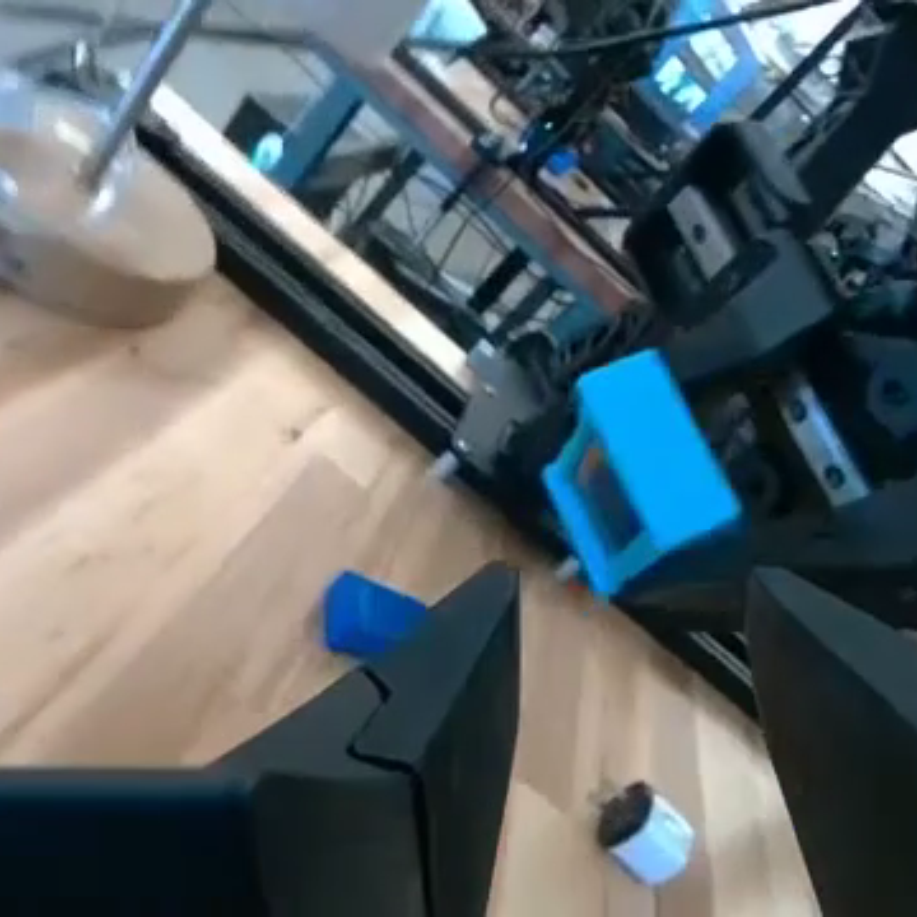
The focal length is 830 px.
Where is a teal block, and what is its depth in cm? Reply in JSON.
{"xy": [640, 477], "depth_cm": 14.9}
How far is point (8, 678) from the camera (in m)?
0.25
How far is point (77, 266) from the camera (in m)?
0.37
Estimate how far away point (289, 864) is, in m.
0.04
